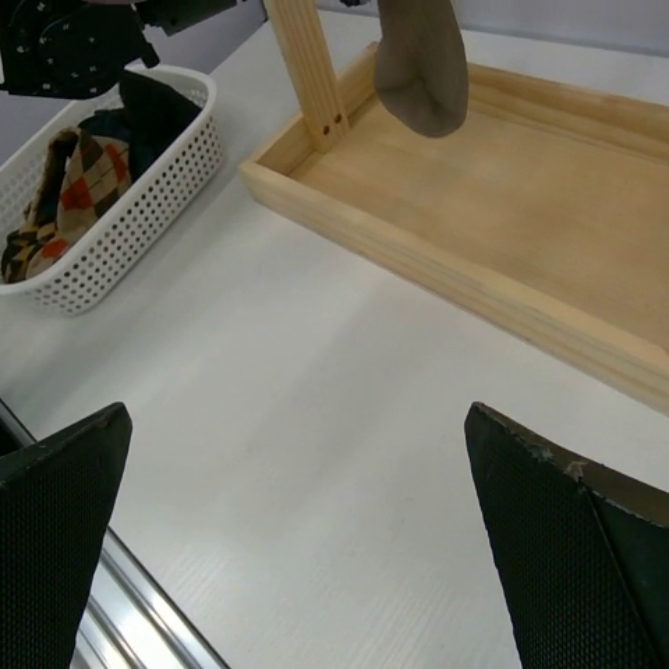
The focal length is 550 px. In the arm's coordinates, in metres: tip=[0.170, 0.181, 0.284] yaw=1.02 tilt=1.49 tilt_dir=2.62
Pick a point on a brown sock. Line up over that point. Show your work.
Brown sock: pixel (423, 62)
Where the gripper would land: (418, 596)
Gap right in the image ≈ 0.061 m
Gap up in the image ≈ 0.283 m
Image right, in the arm's axes = (cos(yaw), sin(yaw)) = (cos(1.02), sin(1.02)) = (0.523, 0.852)
Image up, in the arm's axes = (-sin(yaw), cos(yaw)) = (-0.852, 0.523)
Move = gap right × image right + gap up × image up = 0.061 × (0.523, 0.852) + 0.283 × (-0.852, 0.523) = (-0.209, 0.200) m
New position = tip + move = (0.170, 0.181) + (-0.209, 0.200) = (-0.039, 0.381) m
Distance to move = √((-0.209)² + 0.200²) = 0.289 m
Lined up to begin with (within 0.02 m)? 0.289 ≥ 0.02, so no
